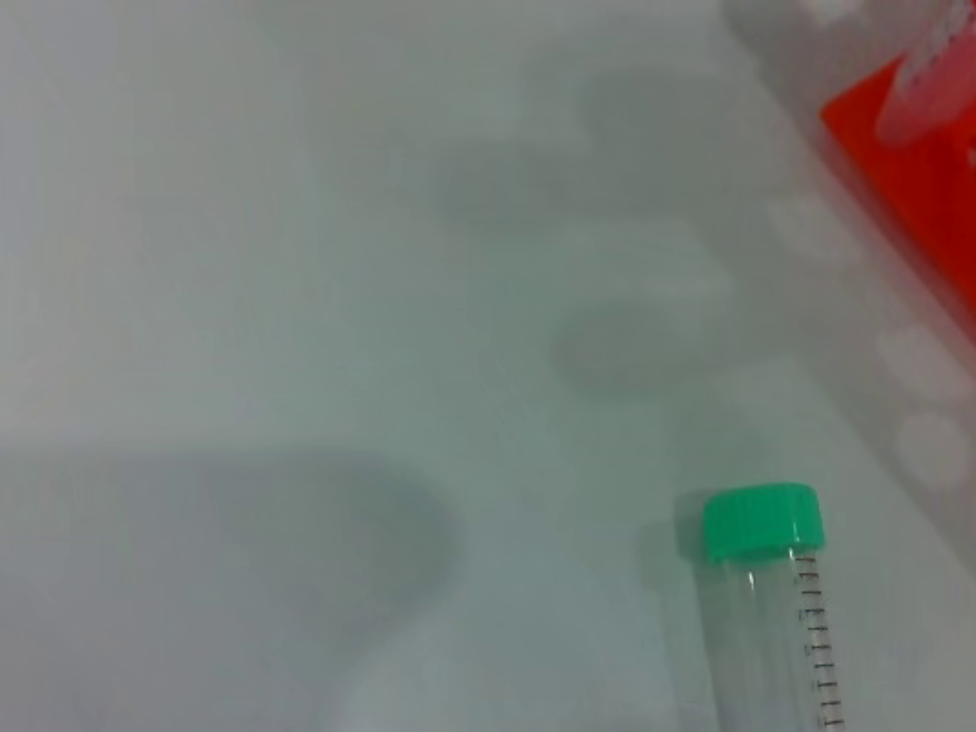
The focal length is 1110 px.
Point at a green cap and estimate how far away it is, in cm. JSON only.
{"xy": [763, 521], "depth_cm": 18.4}
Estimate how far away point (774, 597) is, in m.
0.20
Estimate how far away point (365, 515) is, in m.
0.18
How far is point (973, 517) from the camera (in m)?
0.21
